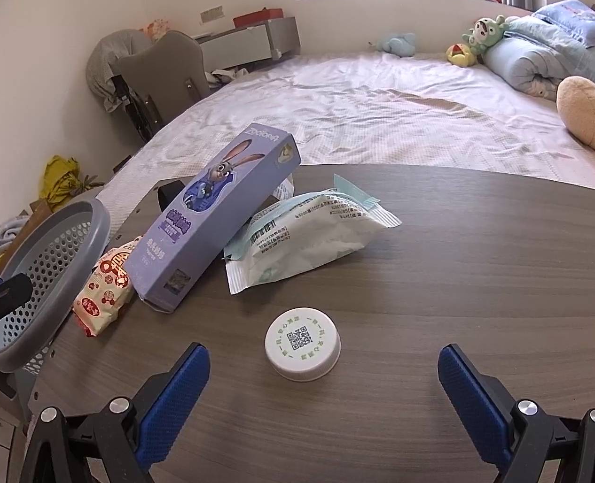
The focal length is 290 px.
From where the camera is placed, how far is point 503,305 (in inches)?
5.31

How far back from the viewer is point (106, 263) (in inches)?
7.65

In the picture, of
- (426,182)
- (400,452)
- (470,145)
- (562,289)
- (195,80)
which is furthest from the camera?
(195,80)

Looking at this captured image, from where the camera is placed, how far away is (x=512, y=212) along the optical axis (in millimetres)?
184

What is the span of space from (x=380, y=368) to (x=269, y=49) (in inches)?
55.83

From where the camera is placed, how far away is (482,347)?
12.3 centimetres

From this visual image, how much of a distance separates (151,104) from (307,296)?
1508 millimetres

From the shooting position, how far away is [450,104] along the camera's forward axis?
1.978ft

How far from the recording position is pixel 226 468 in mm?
107

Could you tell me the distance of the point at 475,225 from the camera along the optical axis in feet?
0.601

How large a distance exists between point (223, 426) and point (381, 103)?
730mm

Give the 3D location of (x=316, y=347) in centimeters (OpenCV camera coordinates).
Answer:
(0.9, 5.2, 13.6)

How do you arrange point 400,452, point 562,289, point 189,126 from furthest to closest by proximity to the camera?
point 189,126 → point 562,289 → point 400,452

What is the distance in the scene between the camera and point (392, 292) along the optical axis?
6.37 inches

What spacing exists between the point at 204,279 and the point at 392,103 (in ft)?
2.140

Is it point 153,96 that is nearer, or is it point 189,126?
point 189,126

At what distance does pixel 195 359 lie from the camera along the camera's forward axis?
0.102 m

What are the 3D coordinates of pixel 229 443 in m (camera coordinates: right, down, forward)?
(-0.037, 0.101, 0.117)

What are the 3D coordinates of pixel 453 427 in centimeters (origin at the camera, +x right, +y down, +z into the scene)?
(7.1, 8.6, 9.9)

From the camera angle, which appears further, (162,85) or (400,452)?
(162,85)

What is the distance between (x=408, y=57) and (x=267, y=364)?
4.804ft

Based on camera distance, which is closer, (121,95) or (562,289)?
(562,289)

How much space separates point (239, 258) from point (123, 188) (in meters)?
0.606
